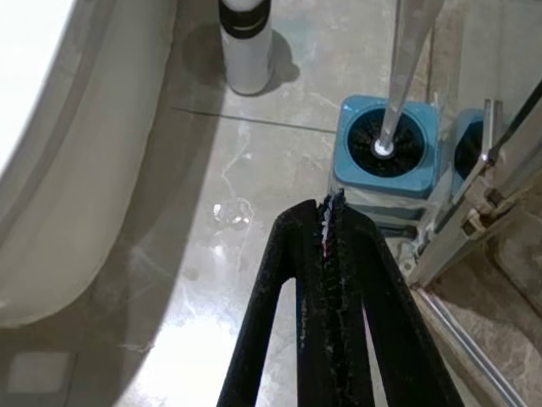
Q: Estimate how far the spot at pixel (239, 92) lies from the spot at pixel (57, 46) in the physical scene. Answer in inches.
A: 17.5 inches
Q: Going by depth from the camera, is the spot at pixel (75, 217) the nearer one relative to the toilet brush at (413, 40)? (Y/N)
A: N
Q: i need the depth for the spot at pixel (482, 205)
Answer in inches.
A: 20.7 inches
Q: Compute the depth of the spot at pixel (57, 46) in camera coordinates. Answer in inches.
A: 17.5 inches
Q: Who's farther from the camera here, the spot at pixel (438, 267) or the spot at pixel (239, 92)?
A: the spot at pixel (239, 92)
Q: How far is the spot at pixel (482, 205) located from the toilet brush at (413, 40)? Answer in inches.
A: 5.5 inches
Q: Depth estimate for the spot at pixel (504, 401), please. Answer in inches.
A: 27.4 inches
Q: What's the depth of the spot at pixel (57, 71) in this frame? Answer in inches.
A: 17.8 inches
